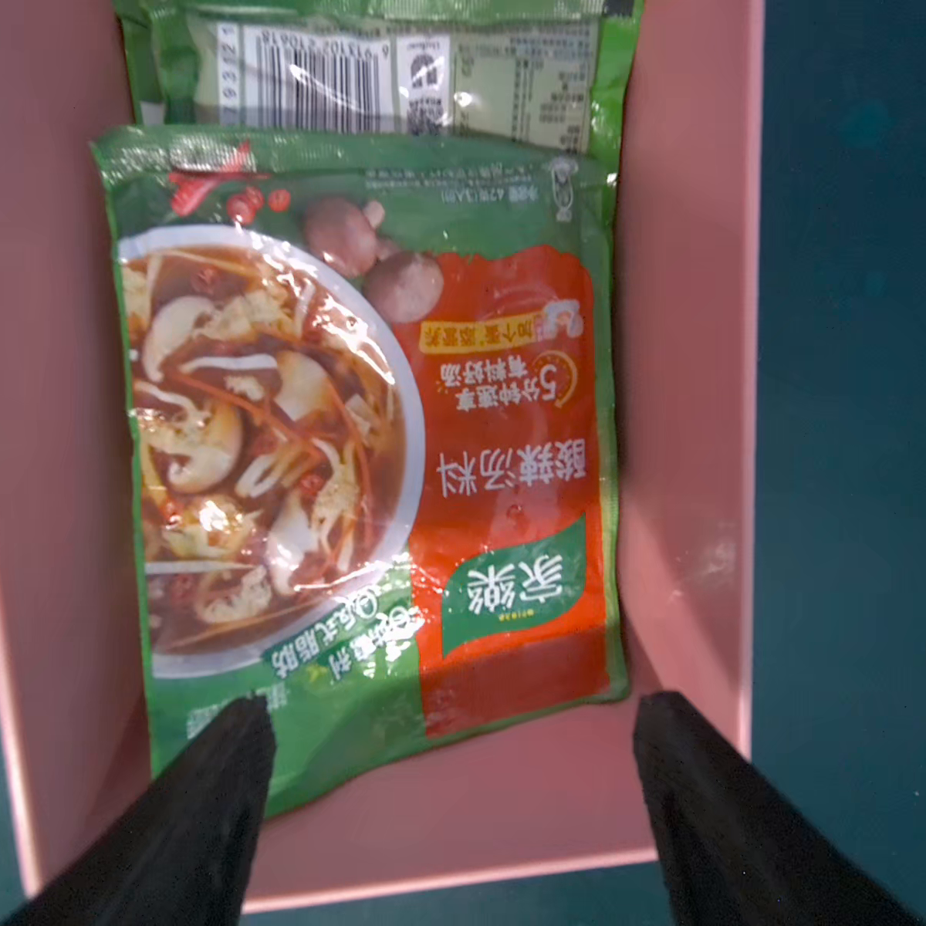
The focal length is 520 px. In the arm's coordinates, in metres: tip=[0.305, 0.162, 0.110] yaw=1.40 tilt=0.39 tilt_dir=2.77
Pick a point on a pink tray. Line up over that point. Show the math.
Pink tray: at (14, 72)
Spot straight below the gripper: (443, 616)
Gap right in the image ≈ -0.096 m
Gap up in the image ≈ 0.123 m
Image right, in the arm's axes = (cos(yaw), sin(yaw)) = (cos(1.40), sin(1.40)) = (0.170, 0.985)
Image up, in the arm's axes = (-sin(yaw), cos(yaw)) = (-0.985, 0.170)
Move = gap right × image right + gap up × image up = -0.096 × (0.170, 0.985) + 0.123 × (-0.985, 0.170) = (-0.137, -0.074) m
Goal = tip + move = (0.305, 0.162) + (-0.137, -0.074) = (0.168, 0.088) m
Distance to move = √((-0.137)² + (-0.074)²) = 0.156 m
Already lined up (within 0.02 m)? 0.156 ≥ 0.02, so no
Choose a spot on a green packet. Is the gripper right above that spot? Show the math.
Green packet: at (363, 287)
Spot straight below the gripper: (443, 616)
Gap right in the image ≈ -0.023 m
Gap up in the image ≈ 0.088 m
Image right, in the arm's axes = (cos(yaw), sin(yaw)) = (cos(1.40), sin(1.40)) = (0.170, 0.985)
Image up, in the arm's axes = (-sin(yaw), cos(yaw)) = (-0.985, 0.170)
Move = gap right × image right + gap up × image up = -0.023 × (0.170, 0.985) + 0.088 × (-0.985, 0.170) = (-0.091, -0.008) m
Goal = tip + move = (0.305, 0.162) + (-0.091, -0.008) = (0.214, 0.154) m
Distance to move = √((-0.091)² + (-0.008)²) = 0.091 m
Lined up (within 0.02 m)? 0.091 ≥ 0.02, so no
